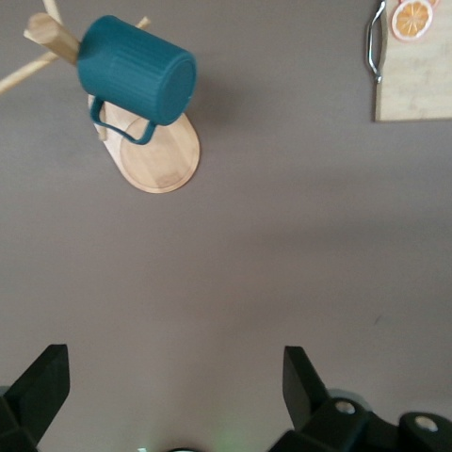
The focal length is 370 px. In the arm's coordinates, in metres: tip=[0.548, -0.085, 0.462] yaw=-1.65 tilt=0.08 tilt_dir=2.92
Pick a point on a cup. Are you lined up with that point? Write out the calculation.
Cup: pixel (130, 68)
Where the gripper would land: (196, 219)
Error right in the picture ≈ -0.054 m
Error up in the picture ≈ 0.182 m
Picture right, in the arm's axes = (cos(yaw), sin(yaw)) = (cos(-1.65), sin(-1.65)) = (-0.079, -0.997)
Picture up, in the arm's axes = (-sin(yaw), cos(yaw)) = (0.997, -0.079)
Move = error right · picture right + error up · picture up = -0.054 · (-0.079, -0.997) + 0.182 · (0.997, -0.079) = (0.186, 0.039) m
Goal = tip + move = (0.548, -0.085) + (0.186, 0.039) = (0.734, -0.046) m
Length of the move = √(0.186² + 0.039²) = 0.190 m
Lined up (within 0.02 m)? 0.190 ≥ 0.02, so no
